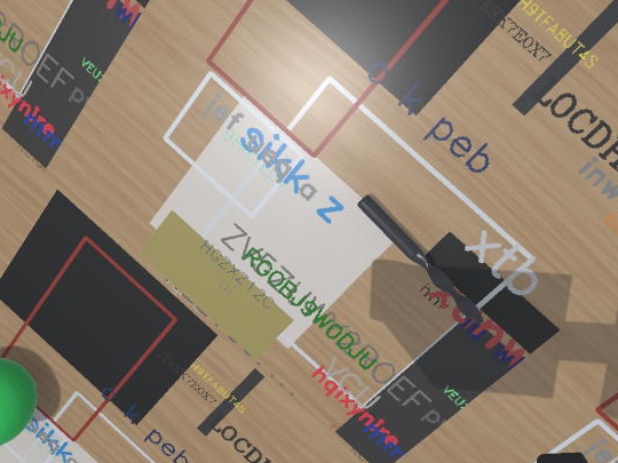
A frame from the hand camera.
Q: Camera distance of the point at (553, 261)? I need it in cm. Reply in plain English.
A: Along the camera's viewing axis, the point at (553, 261) is 20.3 centimetres out.
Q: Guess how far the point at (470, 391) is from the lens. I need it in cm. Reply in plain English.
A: The range from the camera to the point at (470, 391) is 22.5 centimetres.
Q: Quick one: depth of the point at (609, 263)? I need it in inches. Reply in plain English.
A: Seen from the camera, the point at (609, 263) lies at a depth of 7.8 inches.
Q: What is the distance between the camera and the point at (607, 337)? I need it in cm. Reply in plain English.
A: In camera coordinates, the point at (607, 337) has a depth of 20.6 centimetres.
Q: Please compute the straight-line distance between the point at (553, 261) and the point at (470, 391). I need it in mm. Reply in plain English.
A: Straight-line distance, the point at (553, 261) to the point at (470, 391): 60 millimetres.
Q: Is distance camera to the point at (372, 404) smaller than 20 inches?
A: Yes
